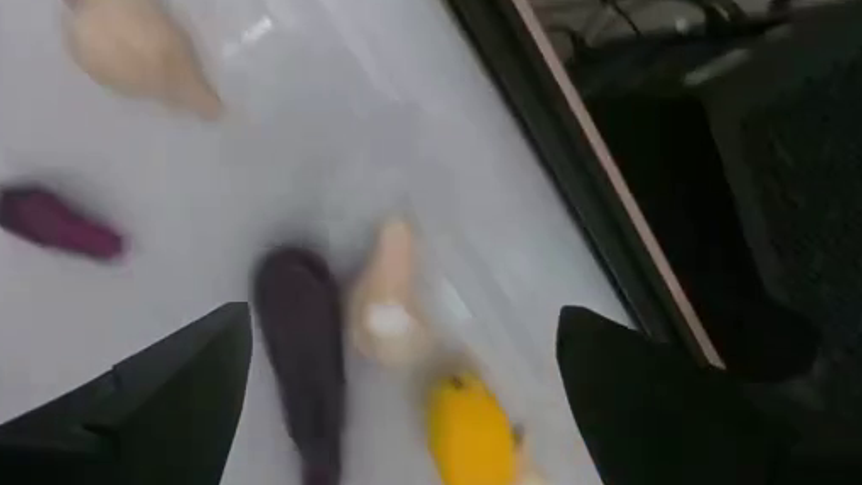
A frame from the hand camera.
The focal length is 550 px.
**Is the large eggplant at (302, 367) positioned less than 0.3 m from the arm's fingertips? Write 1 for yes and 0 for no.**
1

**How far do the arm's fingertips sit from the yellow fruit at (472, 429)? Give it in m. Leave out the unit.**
0.192

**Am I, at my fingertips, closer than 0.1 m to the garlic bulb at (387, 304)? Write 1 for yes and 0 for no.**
0

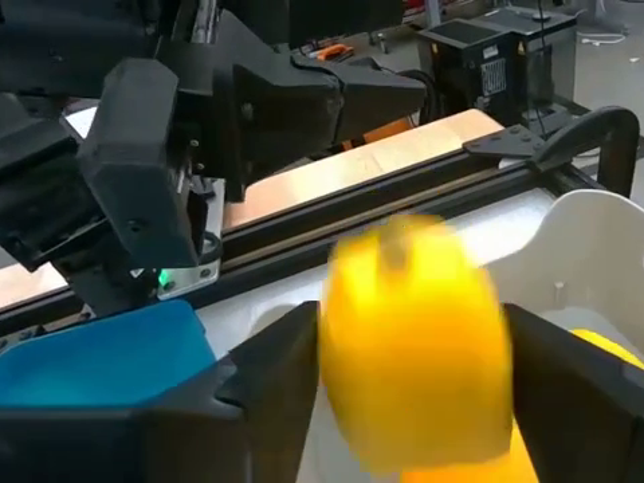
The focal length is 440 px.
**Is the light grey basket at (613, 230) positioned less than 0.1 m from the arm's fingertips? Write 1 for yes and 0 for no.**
0

